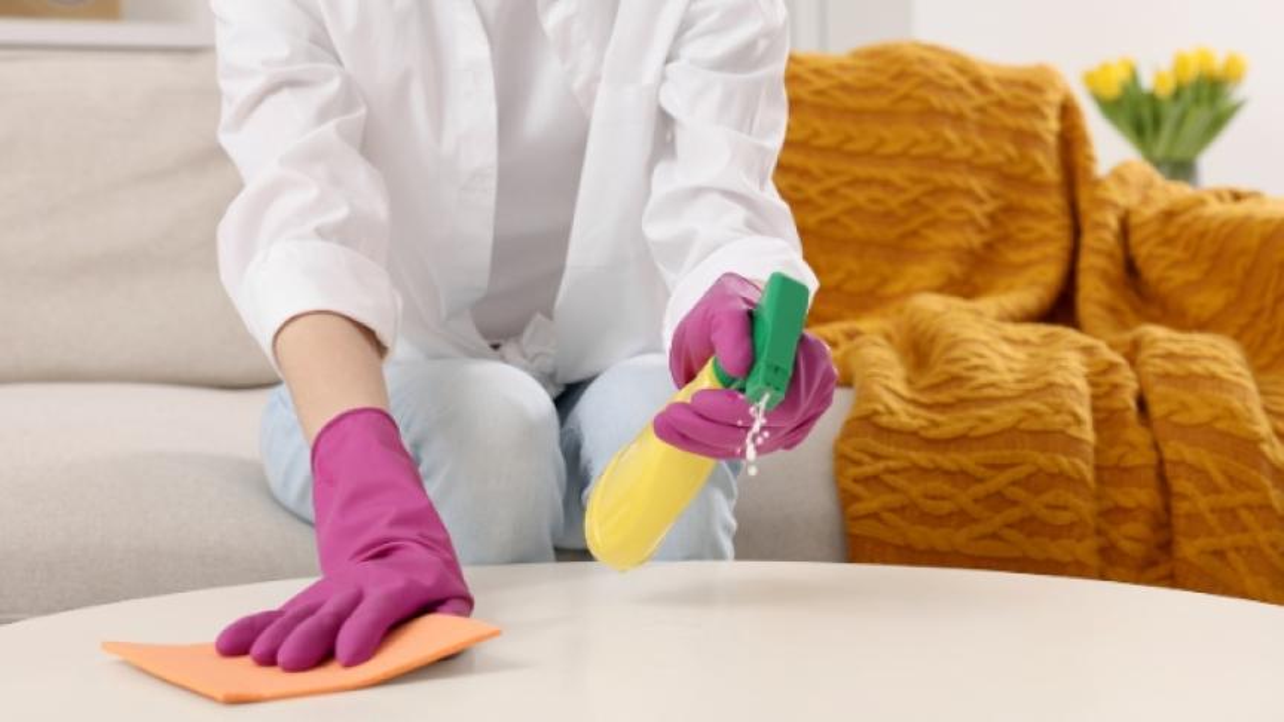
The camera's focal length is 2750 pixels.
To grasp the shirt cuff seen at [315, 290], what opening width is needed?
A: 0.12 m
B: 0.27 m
A

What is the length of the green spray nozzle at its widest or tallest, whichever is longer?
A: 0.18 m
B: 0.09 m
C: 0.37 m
B

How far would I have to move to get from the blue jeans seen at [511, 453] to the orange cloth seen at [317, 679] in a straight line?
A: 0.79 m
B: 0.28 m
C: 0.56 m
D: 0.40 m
C

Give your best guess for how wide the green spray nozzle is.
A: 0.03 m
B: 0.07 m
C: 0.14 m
A

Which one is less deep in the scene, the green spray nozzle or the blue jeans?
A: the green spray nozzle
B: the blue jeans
A

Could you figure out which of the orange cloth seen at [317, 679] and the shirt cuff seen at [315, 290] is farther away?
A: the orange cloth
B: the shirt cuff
B

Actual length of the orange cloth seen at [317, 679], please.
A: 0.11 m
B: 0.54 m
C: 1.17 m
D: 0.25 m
D

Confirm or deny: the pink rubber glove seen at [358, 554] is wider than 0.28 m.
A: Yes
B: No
B

